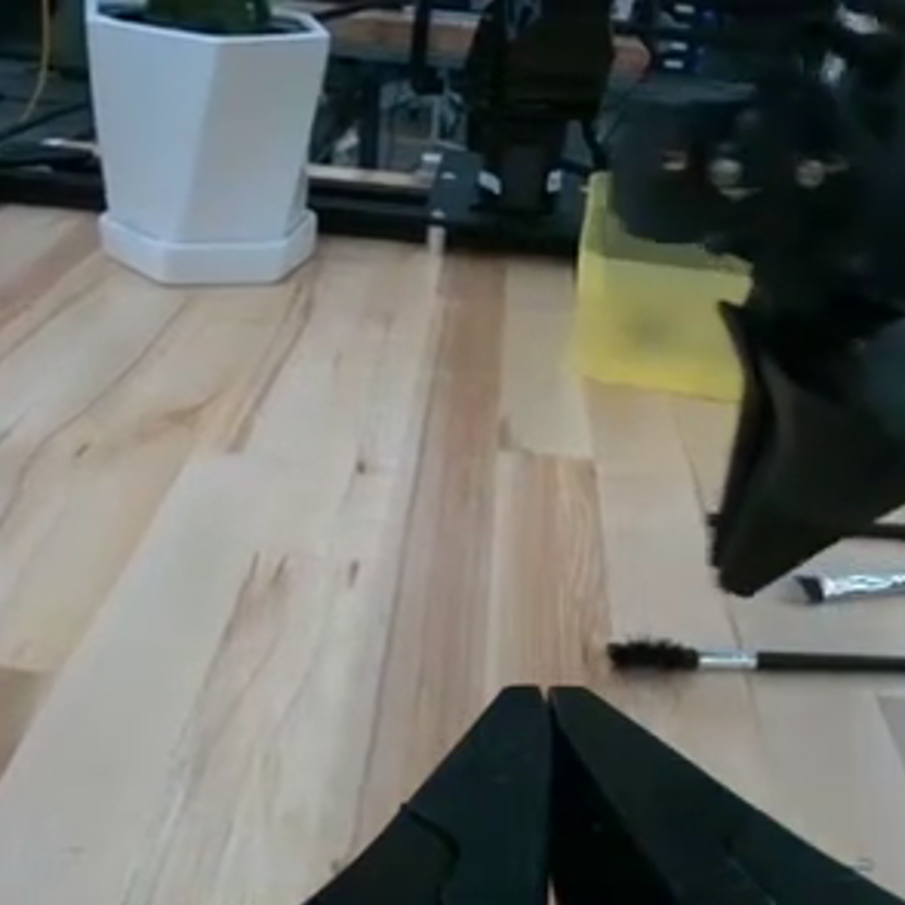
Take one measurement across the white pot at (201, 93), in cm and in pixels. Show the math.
Actual span: about 11.8 cm
Edge pixels: (98, 138), (306, 152)
Span in the image = sqrt((306 - 98)^2 + (152 - 138)^2) = 208 px
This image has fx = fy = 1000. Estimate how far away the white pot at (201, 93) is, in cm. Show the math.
Distance = focal length * actual span / span in the image = 1000 * 11.8 / 208 = 56.7 cm
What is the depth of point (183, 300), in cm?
57.6
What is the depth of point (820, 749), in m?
0.312
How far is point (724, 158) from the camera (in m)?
0.221
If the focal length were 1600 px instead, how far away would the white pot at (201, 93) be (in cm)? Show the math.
Distance = focal length * actual span / span in the image = 1600 * 11.8 / 208 = 90.8 cm
